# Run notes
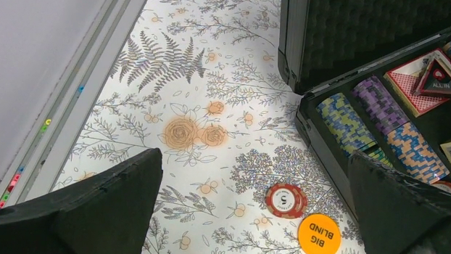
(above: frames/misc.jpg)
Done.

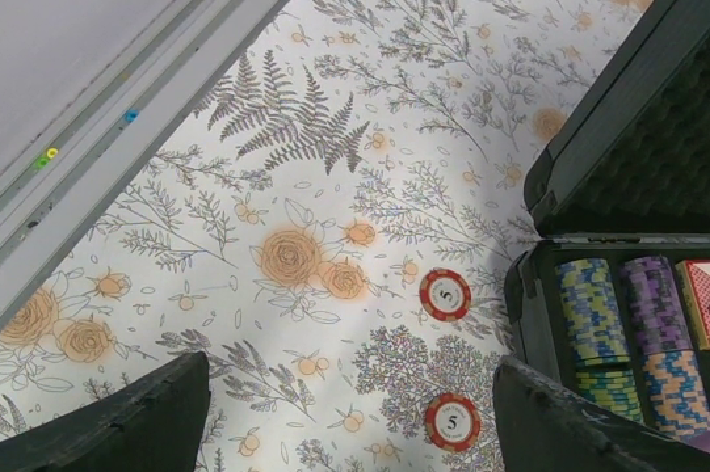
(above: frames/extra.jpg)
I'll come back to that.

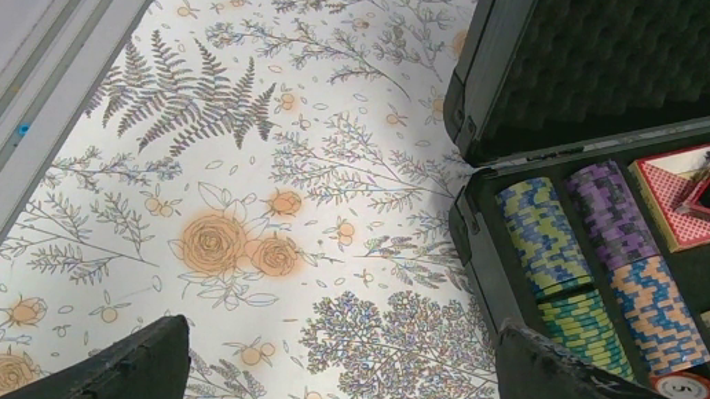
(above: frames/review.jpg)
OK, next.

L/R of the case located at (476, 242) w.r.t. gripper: right
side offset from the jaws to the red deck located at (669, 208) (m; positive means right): +0.211
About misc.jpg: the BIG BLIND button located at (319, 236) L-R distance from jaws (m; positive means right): +0.072
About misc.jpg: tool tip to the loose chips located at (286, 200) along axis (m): 0.077
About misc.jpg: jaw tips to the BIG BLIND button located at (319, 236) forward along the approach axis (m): 0.041
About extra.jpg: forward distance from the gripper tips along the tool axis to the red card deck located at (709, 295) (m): 0.177
